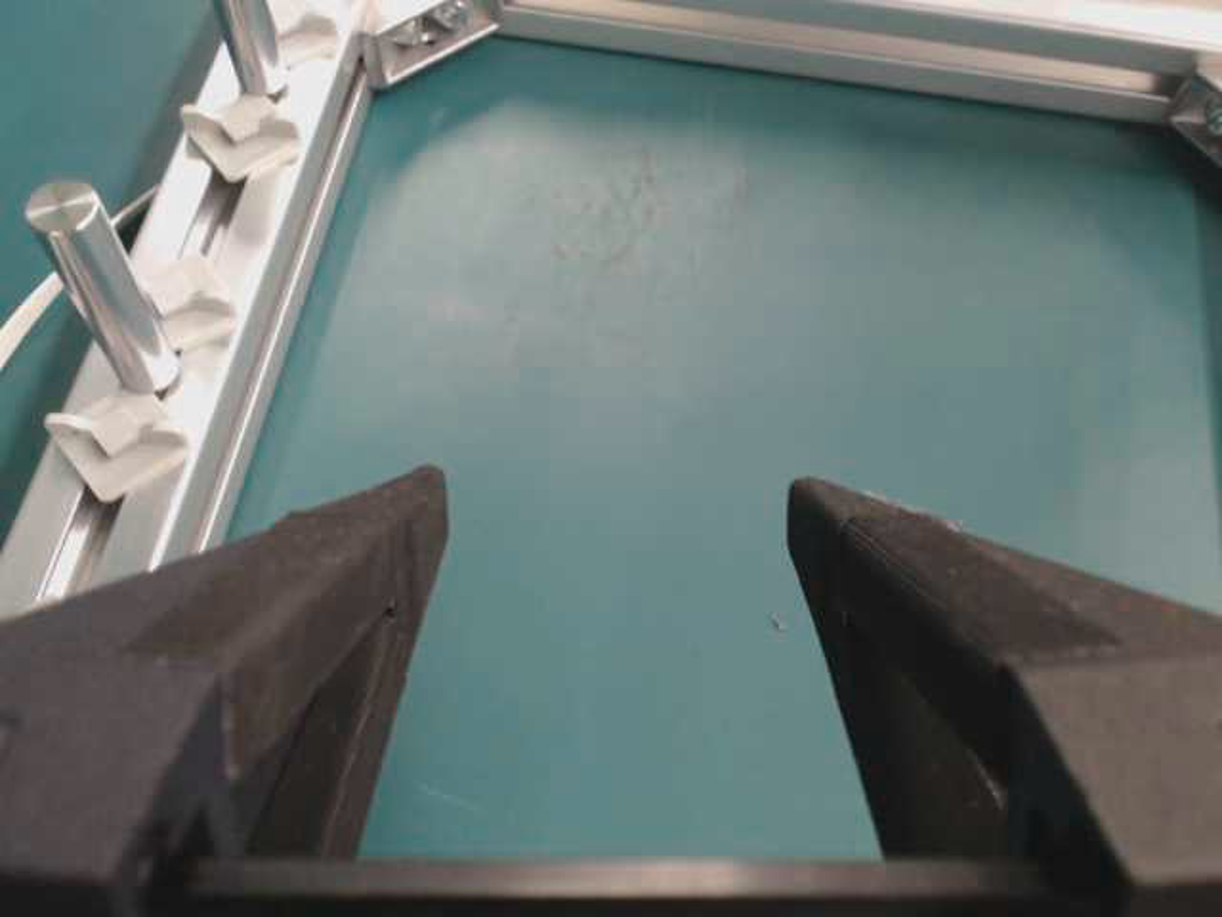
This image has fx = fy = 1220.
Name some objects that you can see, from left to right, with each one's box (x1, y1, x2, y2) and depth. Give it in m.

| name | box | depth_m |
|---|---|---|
| metal corner bracket | [0, 0, 1222, 619] | 0.307 |
| aluminum profile rail | [0, 0, 370, 619] | 0.259 |
| silver metal rod | [27, 181, 179, 394] | 0.196 |
| white plastic holder | [44, 392, 189, 502] | 0.227 |
| white plastic holder | [145, 254, 237, 352] | 0.244 |
| white plastic holder | [181, 96, 302, 183] | 0.267 |
| silver metal rod | [214, 0, 286, 96] | 0.261 |
| aluminum profile rail | [502, 0, 1222, 122] | 0.308 |

